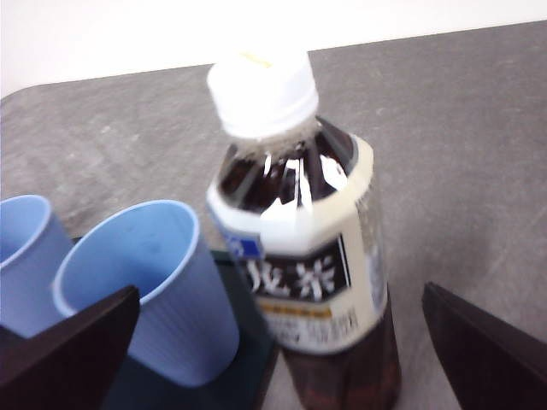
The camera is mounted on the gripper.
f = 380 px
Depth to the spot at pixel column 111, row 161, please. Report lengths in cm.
51.9 centimeters.
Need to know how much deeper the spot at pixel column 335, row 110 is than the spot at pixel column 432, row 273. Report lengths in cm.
19.5 centimeters.
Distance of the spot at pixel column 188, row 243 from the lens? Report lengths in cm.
25.1 centimeters.
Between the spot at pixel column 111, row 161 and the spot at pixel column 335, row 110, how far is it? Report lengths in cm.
30.3 centimeters.
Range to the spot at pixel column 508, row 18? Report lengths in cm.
51.0 centimeters.
